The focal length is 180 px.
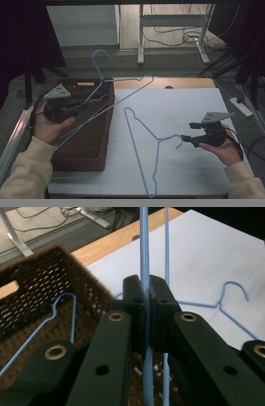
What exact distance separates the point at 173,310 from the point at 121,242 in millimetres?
509

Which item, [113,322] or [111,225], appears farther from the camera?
[111,225]

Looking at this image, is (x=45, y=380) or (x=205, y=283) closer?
(x=45, y=380)

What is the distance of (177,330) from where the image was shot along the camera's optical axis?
0.075 metres

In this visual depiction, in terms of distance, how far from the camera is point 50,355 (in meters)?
0.063

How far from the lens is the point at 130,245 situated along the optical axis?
0.505 meters

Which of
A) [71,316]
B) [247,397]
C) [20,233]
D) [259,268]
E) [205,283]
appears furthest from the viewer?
[20,233]

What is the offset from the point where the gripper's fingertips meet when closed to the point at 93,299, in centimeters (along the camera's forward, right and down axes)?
(19.3, -6.9, -0.7)

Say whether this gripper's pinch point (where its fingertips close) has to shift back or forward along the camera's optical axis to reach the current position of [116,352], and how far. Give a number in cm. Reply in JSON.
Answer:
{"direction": "back", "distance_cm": 4.8}

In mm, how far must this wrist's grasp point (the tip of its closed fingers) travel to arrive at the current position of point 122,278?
325

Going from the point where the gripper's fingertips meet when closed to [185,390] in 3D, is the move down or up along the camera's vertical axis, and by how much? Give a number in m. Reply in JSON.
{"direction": "down", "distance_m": 0.037}

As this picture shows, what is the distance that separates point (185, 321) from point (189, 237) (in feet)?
1.739

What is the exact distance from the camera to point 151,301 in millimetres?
97

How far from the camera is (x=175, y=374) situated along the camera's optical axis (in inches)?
3.11

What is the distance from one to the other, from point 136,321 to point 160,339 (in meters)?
0.015

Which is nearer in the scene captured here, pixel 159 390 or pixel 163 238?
pixel 159 390

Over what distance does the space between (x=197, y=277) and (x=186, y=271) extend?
0.105ft

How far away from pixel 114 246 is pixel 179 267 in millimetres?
205

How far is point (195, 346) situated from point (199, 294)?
36.7 cm

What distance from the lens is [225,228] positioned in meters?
0.573

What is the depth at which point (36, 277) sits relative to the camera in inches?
12.12

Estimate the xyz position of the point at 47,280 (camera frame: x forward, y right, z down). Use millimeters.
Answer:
(327, -156, -48)

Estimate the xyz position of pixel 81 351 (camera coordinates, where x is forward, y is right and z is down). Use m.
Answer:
(0.071, -0.020, 0.018)

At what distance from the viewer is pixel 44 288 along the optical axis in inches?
13.18

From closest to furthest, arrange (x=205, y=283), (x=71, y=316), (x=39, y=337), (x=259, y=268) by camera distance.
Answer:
1. (x=39, y=337)
2. (x=71, y=316)
3. (x=205, y=283)
4. (x=259, y=268)

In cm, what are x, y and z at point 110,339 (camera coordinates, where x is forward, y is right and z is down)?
(6.7, -0.8, 1.2)

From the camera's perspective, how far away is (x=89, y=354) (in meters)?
0.059
